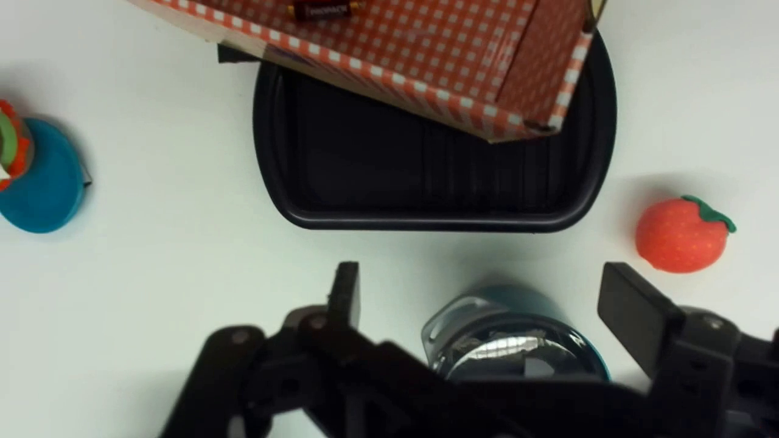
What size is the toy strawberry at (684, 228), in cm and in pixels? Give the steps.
Actual span ≈ 5.3 cm
Opposite edges: (658, 269), (703, 201)
Apparent span = √((703 - 658)² + (269 - 201)²) = 82 px
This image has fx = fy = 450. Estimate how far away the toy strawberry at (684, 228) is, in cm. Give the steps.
Distance from the camera = focal length × actual span / apparent span = 450 × 5.3 / 82 = 29.1 cm
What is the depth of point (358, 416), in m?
0.098
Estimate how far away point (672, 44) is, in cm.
31.3
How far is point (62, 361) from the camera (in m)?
0.426
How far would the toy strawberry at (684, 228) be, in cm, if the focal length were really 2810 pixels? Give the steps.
Distance from the camera = focal length × actual span / apparent span = 2810 × 5.3 / 82 = 181.6 cm
